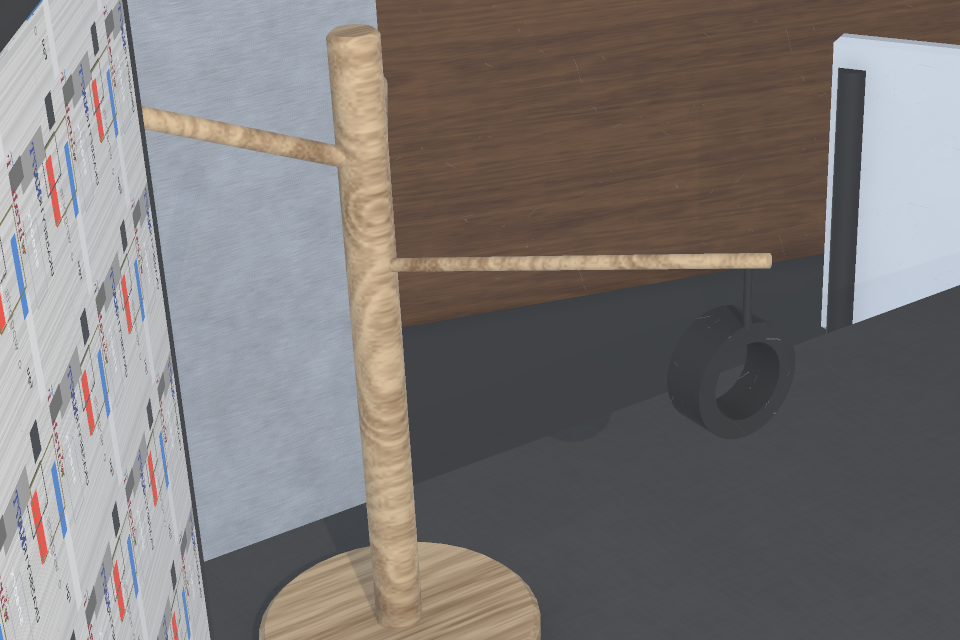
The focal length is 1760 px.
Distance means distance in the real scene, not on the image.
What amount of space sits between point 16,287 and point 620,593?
528mm

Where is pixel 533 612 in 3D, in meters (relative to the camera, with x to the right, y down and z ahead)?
(0.025, 0.134, 0.807)

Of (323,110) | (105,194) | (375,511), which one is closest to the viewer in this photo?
(105,194)

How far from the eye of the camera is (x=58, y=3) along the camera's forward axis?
0.404m

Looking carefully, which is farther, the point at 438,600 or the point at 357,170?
the point at 438,600

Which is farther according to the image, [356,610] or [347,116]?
[356,610]

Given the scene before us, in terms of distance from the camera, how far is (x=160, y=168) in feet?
6.539

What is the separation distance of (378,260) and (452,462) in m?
1.986

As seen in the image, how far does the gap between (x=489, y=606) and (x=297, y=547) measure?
12.5 cm

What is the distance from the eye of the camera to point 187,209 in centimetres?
203.0

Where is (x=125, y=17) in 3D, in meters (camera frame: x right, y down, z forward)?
(-0.097, -0.083, 0.481)

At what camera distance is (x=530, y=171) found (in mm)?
3064

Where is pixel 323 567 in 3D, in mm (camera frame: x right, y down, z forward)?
(-75, 119, 848)

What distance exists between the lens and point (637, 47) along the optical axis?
9.928 ft

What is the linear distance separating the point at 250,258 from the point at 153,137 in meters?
0.204

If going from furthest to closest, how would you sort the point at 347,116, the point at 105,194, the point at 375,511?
1. the point at 375,511
2. the point at 347,116
3. the point at 105,194

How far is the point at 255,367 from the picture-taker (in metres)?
2.159

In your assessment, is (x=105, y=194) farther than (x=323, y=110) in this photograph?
No

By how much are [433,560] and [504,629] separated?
2.63 inches

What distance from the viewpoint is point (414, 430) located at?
2.783 meters

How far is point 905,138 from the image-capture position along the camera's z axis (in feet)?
5.699

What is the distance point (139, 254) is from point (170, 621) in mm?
106

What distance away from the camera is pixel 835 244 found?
1808 millimetres
